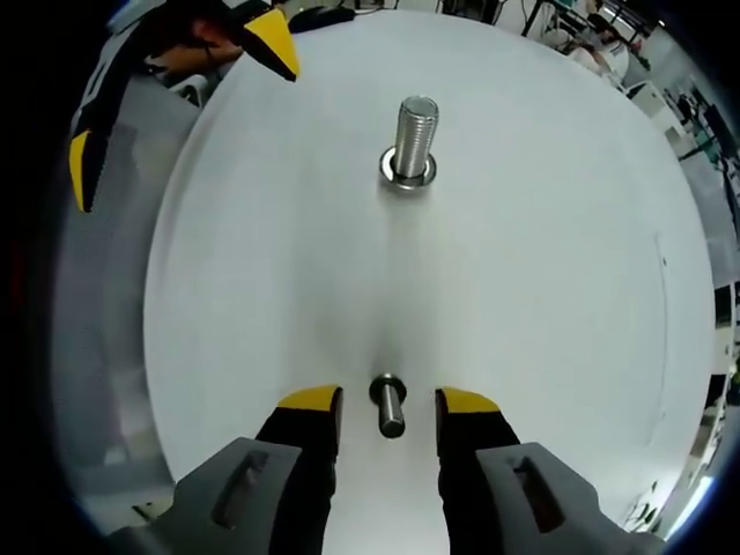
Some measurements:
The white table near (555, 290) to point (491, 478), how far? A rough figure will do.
My estimate is 15 centimetres.

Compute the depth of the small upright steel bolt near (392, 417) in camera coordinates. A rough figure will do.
8 centimetres from the camera.

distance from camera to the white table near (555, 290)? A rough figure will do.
The white table near (555, 290) sits about 14 centimetres away.

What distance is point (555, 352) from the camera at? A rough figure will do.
14 centimetres or so.

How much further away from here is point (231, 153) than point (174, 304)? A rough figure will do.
2 centimetres farther.

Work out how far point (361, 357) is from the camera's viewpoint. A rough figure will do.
Maybe 14 centimetres.

